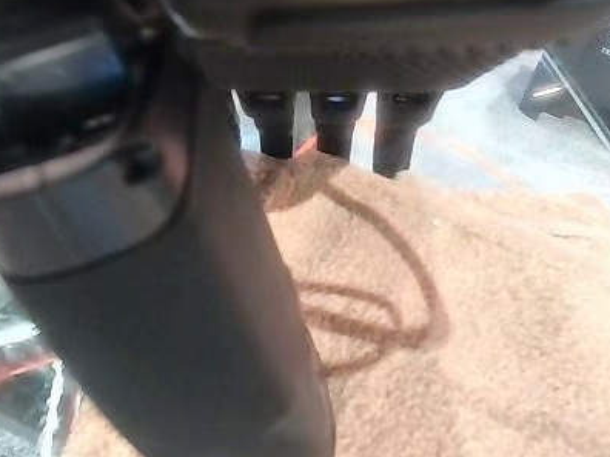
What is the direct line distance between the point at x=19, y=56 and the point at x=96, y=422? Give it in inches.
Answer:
roughly 5.4 inches
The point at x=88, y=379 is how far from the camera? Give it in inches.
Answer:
roughly 2.9 inches
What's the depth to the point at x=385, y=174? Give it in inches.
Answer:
roughly 5.8 inches
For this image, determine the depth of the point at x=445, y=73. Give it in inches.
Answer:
roughly 2.8 inches
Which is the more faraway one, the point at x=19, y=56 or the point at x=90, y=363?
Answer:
the point at x=90, y=363
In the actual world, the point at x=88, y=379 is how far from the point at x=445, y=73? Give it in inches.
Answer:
roughly 2.9 inches
